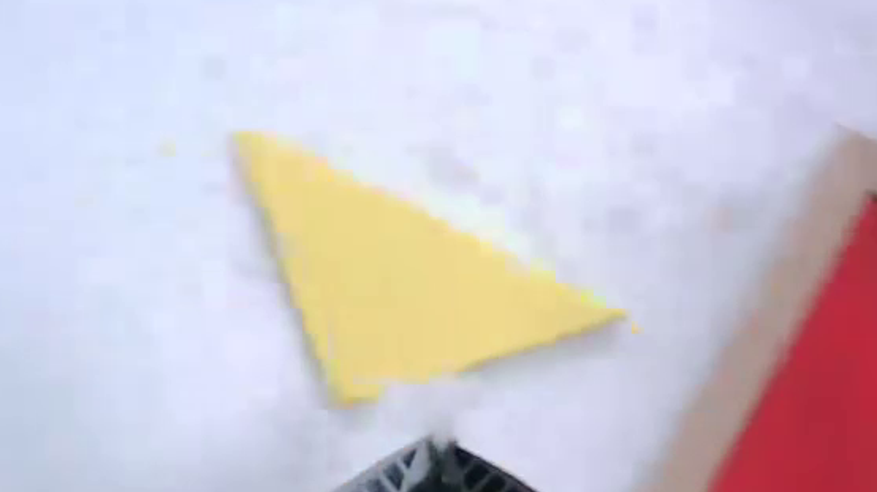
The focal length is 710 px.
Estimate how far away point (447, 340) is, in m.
0.164
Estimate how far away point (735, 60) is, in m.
0.160
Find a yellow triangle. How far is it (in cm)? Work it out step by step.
Position in the image: (404, 298)
Edge pixels: (341, 401), (433, 218)
Span in pixels = sqrt((433 - 341)^2 + (401 - 218)^2) = 205 px
True span: about 4.7 cm
Distance from the camera = focal length * true span / span in pixels = 710 * 4.7 / 205 = 16.3 cm
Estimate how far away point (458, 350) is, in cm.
16.3
